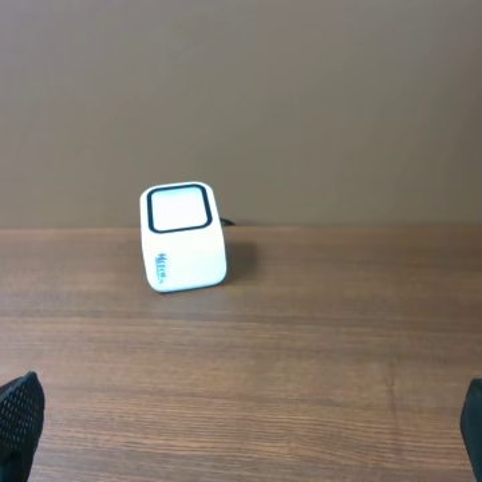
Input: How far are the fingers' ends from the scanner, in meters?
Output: 0.386 m
